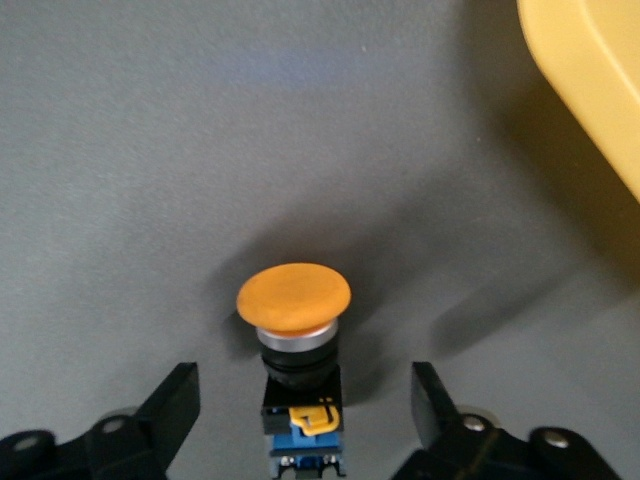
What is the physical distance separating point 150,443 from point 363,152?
0.373ft

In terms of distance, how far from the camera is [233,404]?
6.87 inches

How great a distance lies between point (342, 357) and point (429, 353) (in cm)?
3.8

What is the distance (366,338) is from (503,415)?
8.0 centimetres

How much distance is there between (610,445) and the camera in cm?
18.9

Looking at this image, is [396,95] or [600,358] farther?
[600,358]

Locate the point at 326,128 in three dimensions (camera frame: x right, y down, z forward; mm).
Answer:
(1, -38, 131)

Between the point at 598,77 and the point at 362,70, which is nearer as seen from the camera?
the point at 598,77

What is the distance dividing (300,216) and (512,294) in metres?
0.091

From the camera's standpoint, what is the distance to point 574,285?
15.5 cm

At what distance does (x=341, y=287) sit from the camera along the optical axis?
13.1cm

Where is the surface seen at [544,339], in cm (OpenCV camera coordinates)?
(9.5, 4.2, 16.5)

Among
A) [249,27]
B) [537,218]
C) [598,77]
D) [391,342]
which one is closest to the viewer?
[598,77]

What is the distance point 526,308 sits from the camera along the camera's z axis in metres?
0.159

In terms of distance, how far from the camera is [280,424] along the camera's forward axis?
5.33 inches

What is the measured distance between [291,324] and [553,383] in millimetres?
132

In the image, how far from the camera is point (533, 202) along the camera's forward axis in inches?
5.55

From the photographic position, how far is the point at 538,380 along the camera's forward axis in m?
0.173

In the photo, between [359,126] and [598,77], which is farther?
[359,126]

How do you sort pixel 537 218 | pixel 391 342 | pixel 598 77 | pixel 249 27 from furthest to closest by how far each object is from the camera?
pixel 391 342, pixel 537 218, pixel 249 27, pixel 598 77

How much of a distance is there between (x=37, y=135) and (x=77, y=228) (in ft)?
0.111

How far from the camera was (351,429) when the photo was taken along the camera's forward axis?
181mm

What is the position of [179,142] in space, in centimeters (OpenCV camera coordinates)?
(-4.9, -3.4, 13.2)
